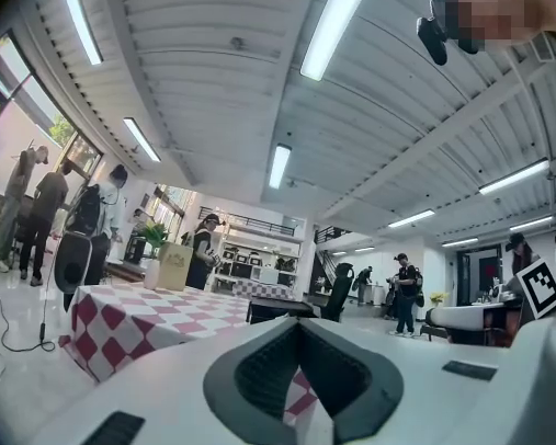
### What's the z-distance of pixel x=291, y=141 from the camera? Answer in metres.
2.5 m

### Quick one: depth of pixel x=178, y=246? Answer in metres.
0.8 m

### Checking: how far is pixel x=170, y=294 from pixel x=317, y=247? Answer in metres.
5.2 m

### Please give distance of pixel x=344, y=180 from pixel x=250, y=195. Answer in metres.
2.6 m

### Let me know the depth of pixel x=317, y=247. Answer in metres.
5.5 m

